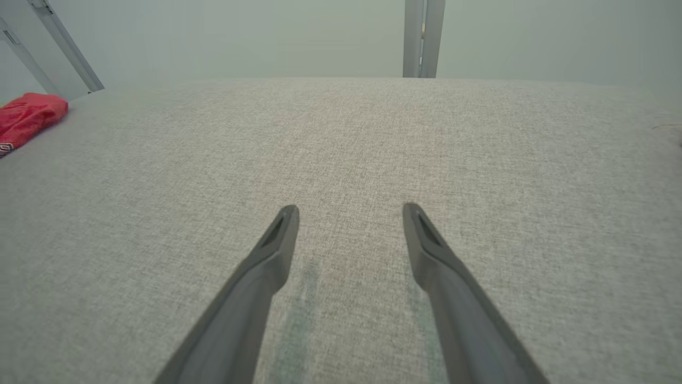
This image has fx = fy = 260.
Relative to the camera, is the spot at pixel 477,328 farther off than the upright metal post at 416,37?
no
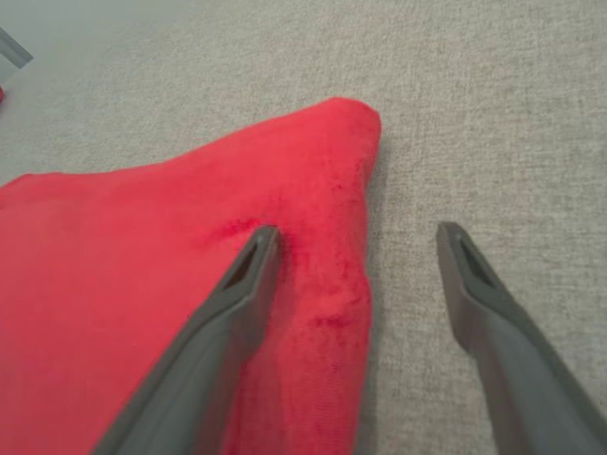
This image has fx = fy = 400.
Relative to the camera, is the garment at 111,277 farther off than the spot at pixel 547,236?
yes
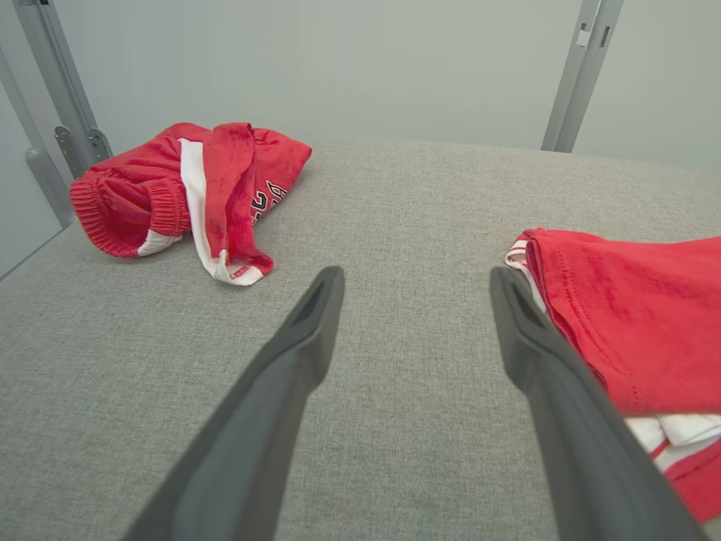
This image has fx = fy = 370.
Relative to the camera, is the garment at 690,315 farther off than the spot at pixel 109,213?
no
